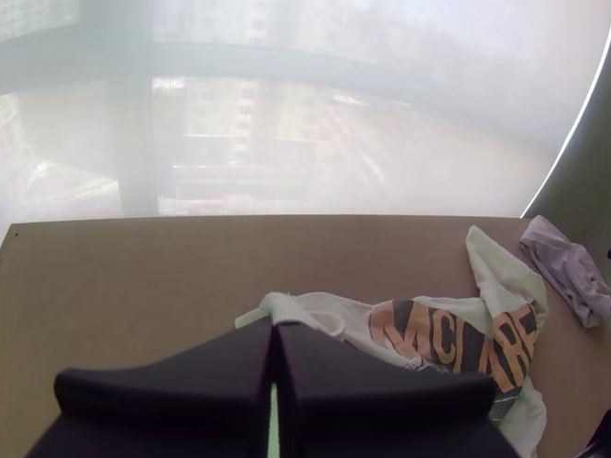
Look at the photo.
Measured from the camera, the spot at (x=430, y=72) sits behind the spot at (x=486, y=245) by 0.10 meters.
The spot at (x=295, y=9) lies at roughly 0.46 meters from the camera.
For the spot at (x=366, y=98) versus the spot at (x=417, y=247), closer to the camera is the spot at (x=417, y=247).
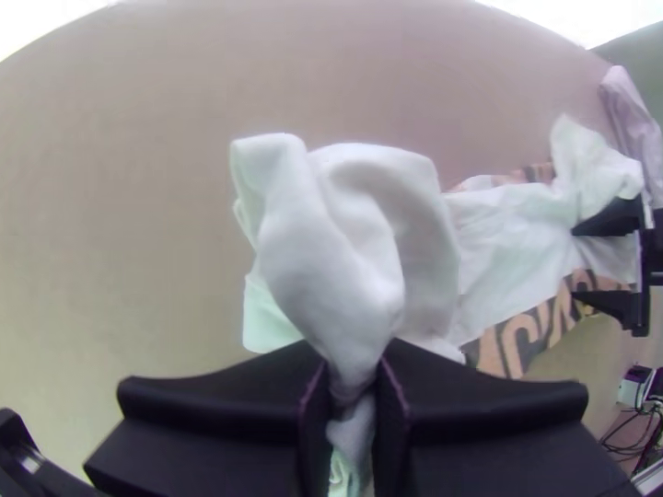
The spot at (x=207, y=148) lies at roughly 0.20 meters from the camera.
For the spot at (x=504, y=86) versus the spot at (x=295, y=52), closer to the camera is the spot at (x=295, y=52).
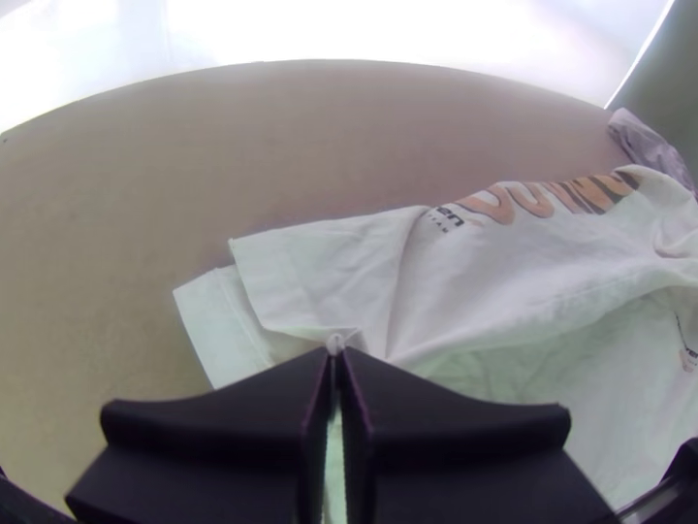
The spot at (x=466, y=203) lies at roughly 0.23 meters from the camera.
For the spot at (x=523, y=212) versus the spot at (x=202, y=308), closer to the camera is the spot at (x=202, y=308).
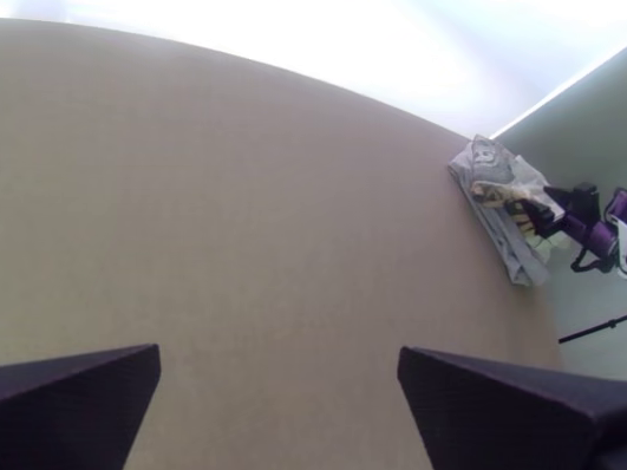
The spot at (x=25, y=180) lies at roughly 0.31 meters from the camera.
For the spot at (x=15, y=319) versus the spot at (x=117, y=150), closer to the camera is the spot at (x=15, y=319).
